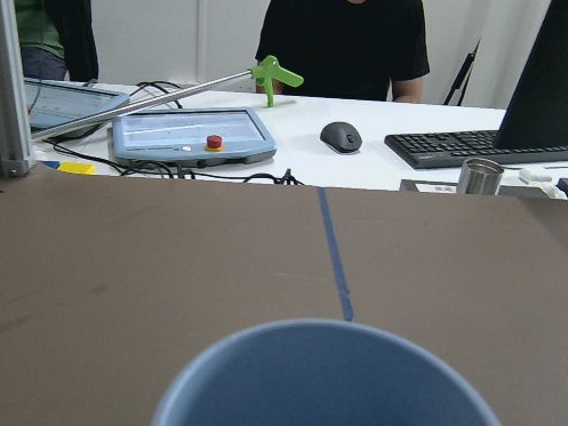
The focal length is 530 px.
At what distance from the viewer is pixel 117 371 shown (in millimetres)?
408

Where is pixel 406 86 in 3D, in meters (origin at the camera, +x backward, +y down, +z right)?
(-1.569, -0.375, 0.361)

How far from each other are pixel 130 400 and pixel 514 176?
34.45 inches

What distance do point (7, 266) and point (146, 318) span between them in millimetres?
156

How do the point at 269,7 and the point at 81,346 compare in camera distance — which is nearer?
the point at 81,346

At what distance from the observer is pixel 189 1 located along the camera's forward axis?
2.352 metres

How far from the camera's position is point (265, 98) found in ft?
4.271

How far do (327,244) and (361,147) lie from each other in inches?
21.46

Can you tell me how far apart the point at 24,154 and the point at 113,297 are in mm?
265

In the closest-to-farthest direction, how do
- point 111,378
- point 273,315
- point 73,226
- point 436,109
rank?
point 111,378 < point 273,315 < point 73,226 < point 436,109

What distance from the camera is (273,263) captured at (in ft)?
1.809

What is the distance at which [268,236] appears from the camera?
593 millimetres

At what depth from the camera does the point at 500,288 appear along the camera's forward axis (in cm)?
55.2

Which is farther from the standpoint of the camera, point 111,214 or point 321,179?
point 321,179

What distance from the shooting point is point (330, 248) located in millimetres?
585

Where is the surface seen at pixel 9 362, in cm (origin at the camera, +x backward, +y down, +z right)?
(-40.4, 11.6, -21.2)

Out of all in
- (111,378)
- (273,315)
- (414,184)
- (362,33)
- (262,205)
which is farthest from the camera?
(362,33)

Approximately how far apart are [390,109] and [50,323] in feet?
3.457

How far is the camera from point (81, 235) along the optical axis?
1.832 feet

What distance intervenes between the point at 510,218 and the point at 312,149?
470mm

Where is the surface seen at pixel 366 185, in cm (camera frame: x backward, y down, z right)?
(-95.2, -4.9, 14.7)

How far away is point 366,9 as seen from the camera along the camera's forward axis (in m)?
1.463

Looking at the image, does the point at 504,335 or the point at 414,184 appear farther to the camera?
the point at 414,184
